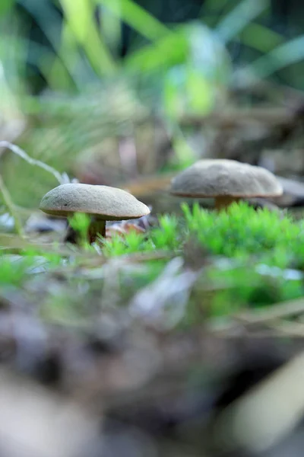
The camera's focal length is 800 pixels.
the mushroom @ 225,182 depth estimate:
45.5 centimetres
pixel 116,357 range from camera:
30.9 centimetres
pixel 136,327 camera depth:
31.5 centimetres
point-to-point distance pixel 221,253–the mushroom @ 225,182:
9.9 centimetres
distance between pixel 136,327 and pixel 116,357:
1.4 centimetres
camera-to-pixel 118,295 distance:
33.5 centimetres
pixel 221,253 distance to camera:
36.4 centimetres
